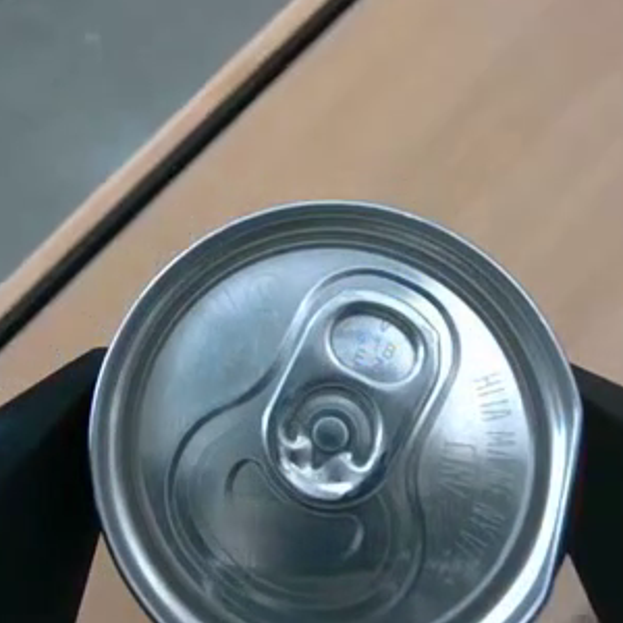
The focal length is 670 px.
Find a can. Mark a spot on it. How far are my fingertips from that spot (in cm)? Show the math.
Where the fingertips would meet: at (323, 381), depth ~ 11.0 cm
Can: at (335, 420), depth ~ 7.7 cm
Ahead = object depth - fingertip depth = 7.7 - 11.0 = -3.3 cm
Right of the fingertips ~ -0.2 cm
Down from the fingertips ~ -0.1 cm
Total distance = sqrt(ahead**2 + right**2 + down**2) = sqrt((-3.3)**2 + (-0.2)**2 + (-0.1)**2) = 3.3 cm
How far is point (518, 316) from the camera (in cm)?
8.0
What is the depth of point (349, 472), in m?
0.076
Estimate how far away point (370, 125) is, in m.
0.249
